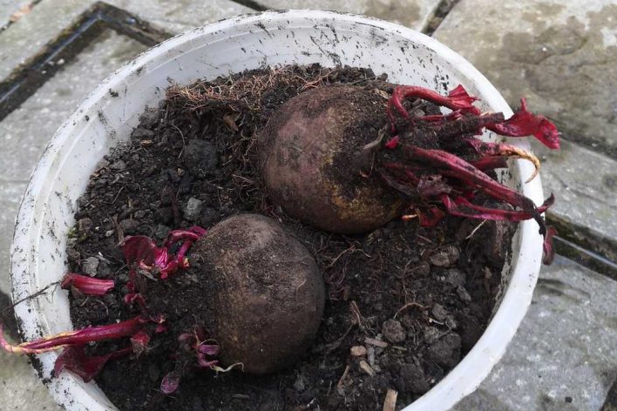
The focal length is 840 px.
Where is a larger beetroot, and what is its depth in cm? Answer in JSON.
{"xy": [400, 156], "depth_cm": 41.1}
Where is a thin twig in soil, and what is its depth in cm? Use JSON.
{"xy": [31, 295], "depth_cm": 43.0}
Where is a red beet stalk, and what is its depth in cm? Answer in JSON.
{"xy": [74, 336], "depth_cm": 41.1}
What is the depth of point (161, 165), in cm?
50.6
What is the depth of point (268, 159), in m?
0.455
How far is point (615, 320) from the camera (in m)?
0.547
